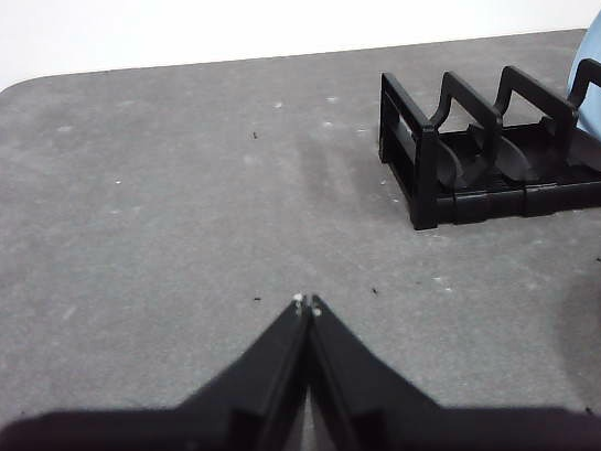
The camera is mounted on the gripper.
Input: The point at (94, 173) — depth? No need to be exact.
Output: Looks like 46 cm.
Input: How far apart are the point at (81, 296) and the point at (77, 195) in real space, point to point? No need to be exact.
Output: roughly 14 cm
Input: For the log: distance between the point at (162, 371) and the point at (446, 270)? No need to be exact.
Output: It comes to 18 cm.
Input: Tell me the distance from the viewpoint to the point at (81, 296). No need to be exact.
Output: It's 32 cm away.
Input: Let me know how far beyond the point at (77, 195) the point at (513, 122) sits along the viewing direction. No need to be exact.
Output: Estimated 7 cm.
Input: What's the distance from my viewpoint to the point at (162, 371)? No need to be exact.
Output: Approximately 27 cm.
